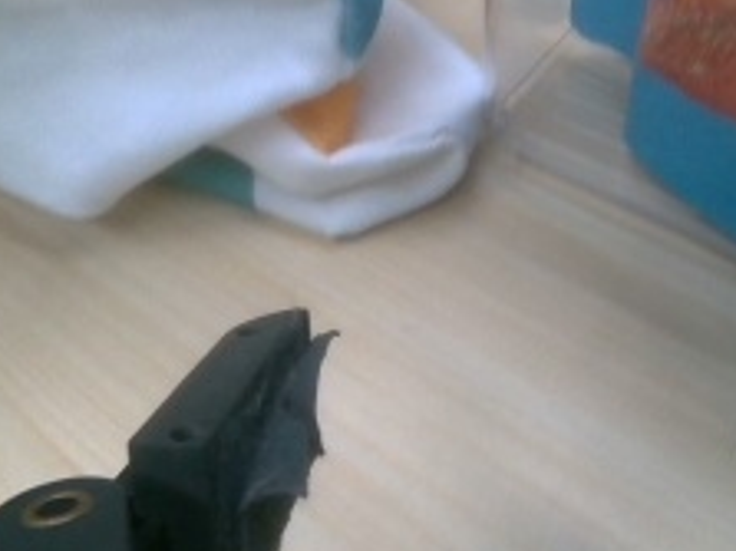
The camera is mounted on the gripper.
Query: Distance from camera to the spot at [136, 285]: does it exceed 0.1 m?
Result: Yes.
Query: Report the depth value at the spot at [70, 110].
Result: About 0.178 m from the camera.
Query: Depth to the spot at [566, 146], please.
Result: Approximately 0.199 m.
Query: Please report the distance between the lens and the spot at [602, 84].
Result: Around 0.208 m.
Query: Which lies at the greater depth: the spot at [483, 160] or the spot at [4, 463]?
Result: The spot at [483, 160] is further.
